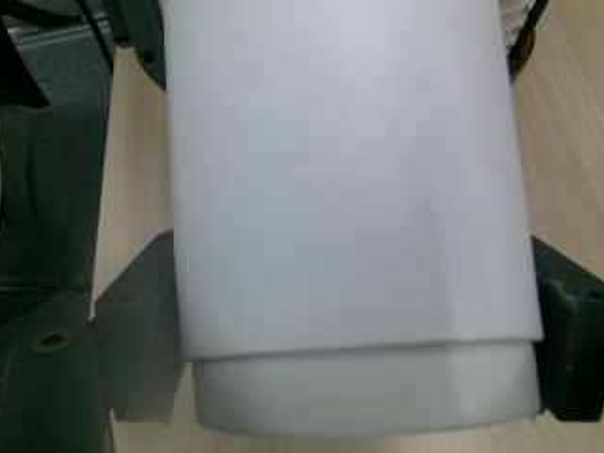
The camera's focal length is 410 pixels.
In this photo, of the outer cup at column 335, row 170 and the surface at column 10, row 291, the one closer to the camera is the outer cup at column 335, row 170.
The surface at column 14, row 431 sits 2.0 inches from the camera.
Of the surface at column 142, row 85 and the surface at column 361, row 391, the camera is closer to the surface at column 361, row 391.
